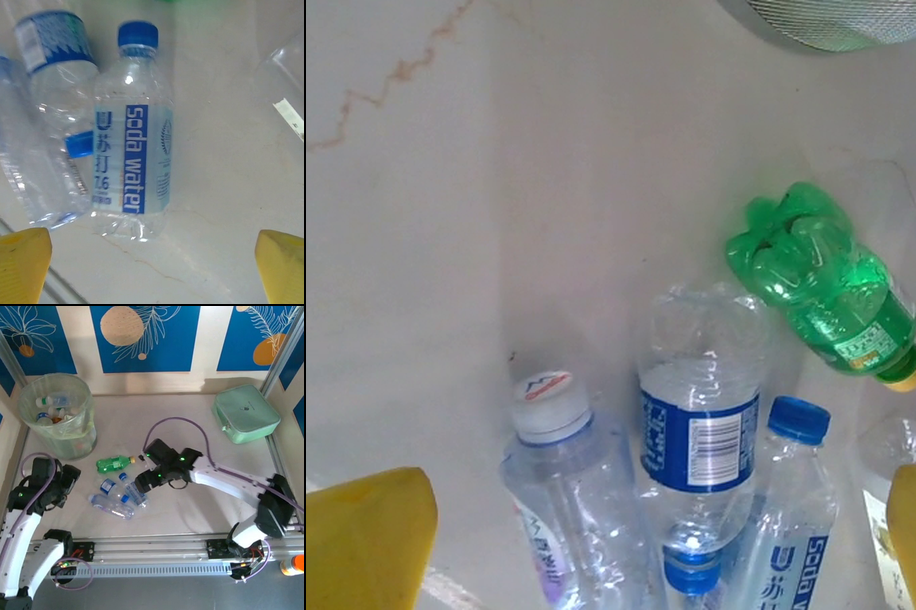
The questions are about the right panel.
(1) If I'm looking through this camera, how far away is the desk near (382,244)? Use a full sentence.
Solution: In camera coordinates, the desk near (382,244) has a depth of 21.1 centimetres.
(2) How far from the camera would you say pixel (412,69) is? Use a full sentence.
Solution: Pixel (412,69) has a depth from the camera of 20.4 centimetres.
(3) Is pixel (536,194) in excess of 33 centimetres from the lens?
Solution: no
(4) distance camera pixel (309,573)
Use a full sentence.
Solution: Pixel (309,573) sits 6.7 centimetres from the camera.
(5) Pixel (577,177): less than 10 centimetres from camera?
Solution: no
